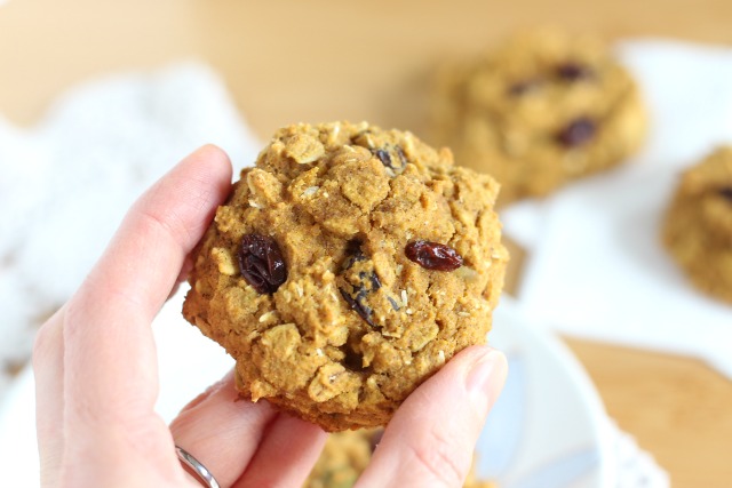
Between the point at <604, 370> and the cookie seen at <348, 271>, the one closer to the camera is the cookie seen at <348, 271>.
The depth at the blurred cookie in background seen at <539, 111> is 17.2 inches.
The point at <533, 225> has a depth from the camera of 17.1 inches.
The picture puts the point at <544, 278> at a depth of 16.4 inches.
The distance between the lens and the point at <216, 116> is 17.8 inches.
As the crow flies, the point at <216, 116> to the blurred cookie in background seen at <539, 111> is 4.6 inches.
